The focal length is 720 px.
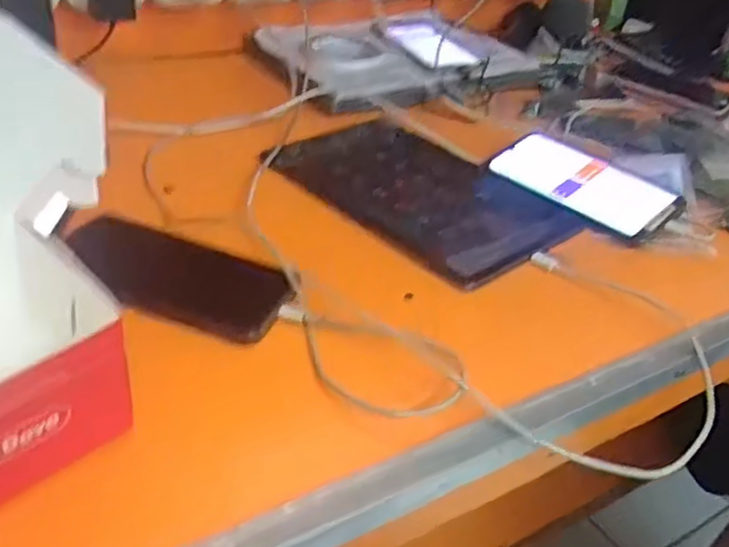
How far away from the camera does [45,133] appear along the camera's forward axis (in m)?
0.39

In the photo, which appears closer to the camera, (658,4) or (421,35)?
(421,35)

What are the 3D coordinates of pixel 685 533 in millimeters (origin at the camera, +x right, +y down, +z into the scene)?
(522, 423, 1167)

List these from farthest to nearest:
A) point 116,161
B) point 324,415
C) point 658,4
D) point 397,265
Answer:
point 658,4
point 116,161
point 397,265
point 324,415

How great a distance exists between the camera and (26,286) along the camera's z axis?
1.353 feet

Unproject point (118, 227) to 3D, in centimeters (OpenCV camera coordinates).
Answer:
(-17.5, -3.3, 51.3)

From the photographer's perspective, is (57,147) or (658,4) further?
(658,4)

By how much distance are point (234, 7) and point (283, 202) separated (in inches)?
15.34

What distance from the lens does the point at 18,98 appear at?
36.7cm

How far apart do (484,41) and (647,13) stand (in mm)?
382

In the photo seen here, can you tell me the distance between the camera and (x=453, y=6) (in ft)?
3.36

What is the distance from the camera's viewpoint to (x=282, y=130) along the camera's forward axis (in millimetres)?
687

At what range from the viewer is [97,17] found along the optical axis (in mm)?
749

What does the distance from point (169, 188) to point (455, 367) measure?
0.989ft

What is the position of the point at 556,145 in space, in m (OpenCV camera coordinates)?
(0.192, -0.128, 0.716)

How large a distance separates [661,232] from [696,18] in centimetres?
65.0

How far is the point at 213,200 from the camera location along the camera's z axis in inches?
23.20

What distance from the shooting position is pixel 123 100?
866mm

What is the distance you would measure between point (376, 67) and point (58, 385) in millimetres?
588

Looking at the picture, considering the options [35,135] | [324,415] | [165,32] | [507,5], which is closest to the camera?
[35,135]

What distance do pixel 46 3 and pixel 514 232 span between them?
478 mm

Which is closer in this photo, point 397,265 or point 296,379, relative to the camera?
point 296,379

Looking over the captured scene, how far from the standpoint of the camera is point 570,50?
1.00m
